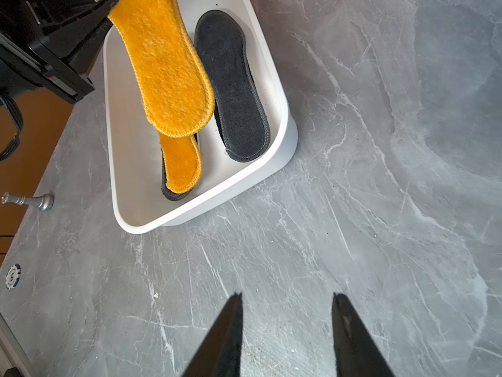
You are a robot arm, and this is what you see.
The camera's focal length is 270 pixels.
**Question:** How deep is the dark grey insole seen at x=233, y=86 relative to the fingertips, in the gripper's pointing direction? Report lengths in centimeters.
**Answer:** 31 centimeters

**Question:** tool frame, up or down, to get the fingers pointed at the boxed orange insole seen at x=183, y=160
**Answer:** Down

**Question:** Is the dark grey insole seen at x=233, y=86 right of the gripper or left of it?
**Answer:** Left

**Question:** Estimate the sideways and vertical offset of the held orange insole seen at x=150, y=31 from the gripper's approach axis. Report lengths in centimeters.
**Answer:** Left 13 centimeters, up 7 centimeters

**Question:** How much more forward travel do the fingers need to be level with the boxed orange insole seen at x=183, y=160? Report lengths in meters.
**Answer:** 0.26 meters

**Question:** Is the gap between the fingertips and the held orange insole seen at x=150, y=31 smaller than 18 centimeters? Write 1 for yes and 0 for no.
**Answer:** 0

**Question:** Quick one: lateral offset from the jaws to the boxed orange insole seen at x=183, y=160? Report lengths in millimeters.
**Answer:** Left 140 millimeters

